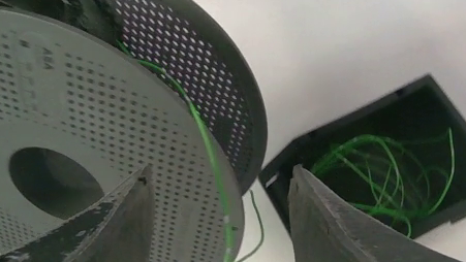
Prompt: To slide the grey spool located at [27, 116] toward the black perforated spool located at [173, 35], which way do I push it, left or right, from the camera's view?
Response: right

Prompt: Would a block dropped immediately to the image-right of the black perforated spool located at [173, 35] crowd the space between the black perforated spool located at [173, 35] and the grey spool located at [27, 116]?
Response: no

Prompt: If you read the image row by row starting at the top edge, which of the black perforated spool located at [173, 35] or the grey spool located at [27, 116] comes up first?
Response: the black perforated spool

